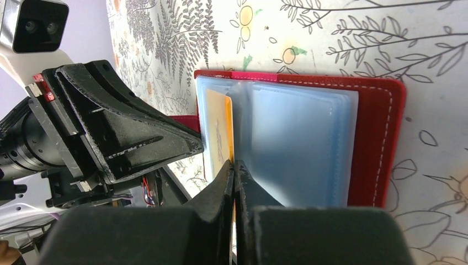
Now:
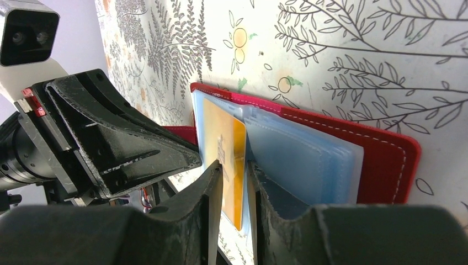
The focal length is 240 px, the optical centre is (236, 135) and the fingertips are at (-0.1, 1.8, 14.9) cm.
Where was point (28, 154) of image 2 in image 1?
[37, 140]
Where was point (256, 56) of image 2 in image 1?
[261, 31]
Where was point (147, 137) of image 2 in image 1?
[151, 123]
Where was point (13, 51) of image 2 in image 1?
[25, 40]
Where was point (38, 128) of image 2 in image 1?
[47, 113]
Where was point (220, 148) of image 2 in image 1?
[217, 133]
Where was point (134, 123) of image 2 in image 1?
[139, 111]
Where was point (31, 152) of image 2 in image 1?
[40, 138]
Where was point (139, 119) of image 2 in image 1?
[144, 107]
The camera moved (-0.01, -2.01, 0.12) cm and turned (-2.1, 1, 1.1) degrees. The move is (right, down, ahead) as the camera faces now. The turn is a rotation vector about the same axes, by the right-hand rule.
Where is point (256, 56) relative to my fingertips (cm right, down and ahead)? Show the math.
In image 1: (261, 31)
Lens distortion: small
Without the rotation = (261, 31) rotated by (2.1, -1, -1.1) degrees = (255, 20)
Shift in y = 20 − 56 = -36 px
Pixels from centre = 20 − 135 = -115 px
Depth = (focal length × move down − pixels from centre × move ahead) ÷ shift = (240 × (-2.01) − (-115) × 0.12) ÷ (-36) = (-482.4 − (-13.8)) ÷ (-36) = -468.6 ÷ (-36) = 13.0 cm
Right of the camera = (x − centre x) × depth ÷ focal length = (256 − 236) × 13.0 ÷ 240 = 1.1 cm
Down from the camera = (y − centre y) × depth ÷ focal length = (56 − 135) × 13.0 ÷ 240 = -4.3 cm
From the fingertips = (right, down, depth) − fingertips = (1.1, -4.3, 13.0) − (-0.1, 1.8, 14.9) = (1.2, -6.1, -1.9) cm
Would the fingertips close on that exact spot? no
